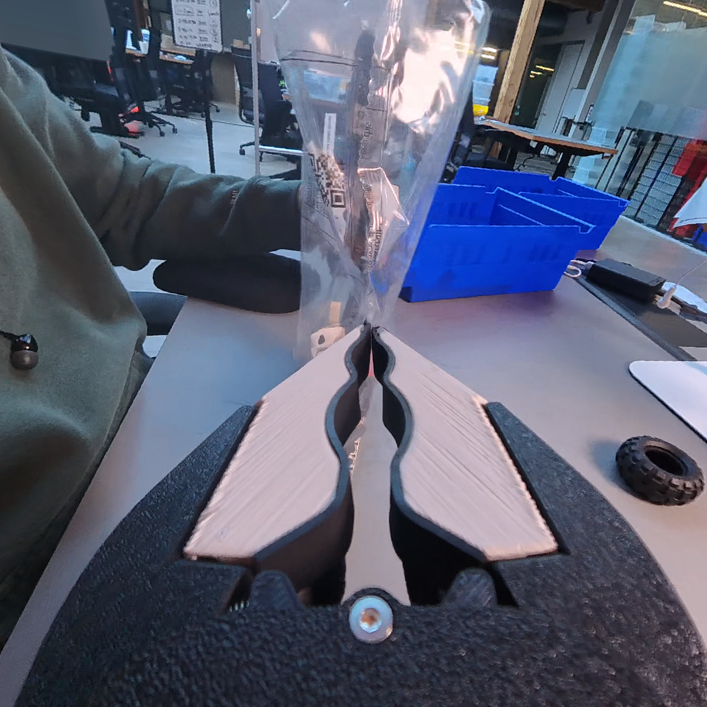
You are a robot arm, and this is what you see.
Please tell me whether the point at 448,388 or the point at 525,187 is farther from the camera. Format: JSON
=> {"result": "point at 525,187"}
Is the point at 519,27 nearer the camera than the point at 89,518, or is it the reverse? Format: JSON
=> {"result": "point at 89,518"}
Can you tell how far the point at 357,434 is from the camera? In millimetres, please. Format: JSON
=> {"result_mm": 281}
How much distance separates the camera from the point at 419,443? In millimetres, please. Format: JSON
=> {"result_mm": 83}
What's the camera depth reading for the point at 107,209? In millimetres, please. Format: JSON
=> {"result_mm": 426}
How far is the point at 89,518 from the point at 525,187? In millimetres, please. Format: JSON
=> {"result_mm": 991}
Estimate, in the real 3D scene, the distance from the point at 519,27 to the point at 357,434. In millimetres, please. Format: JSON
=> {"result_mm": 5879}
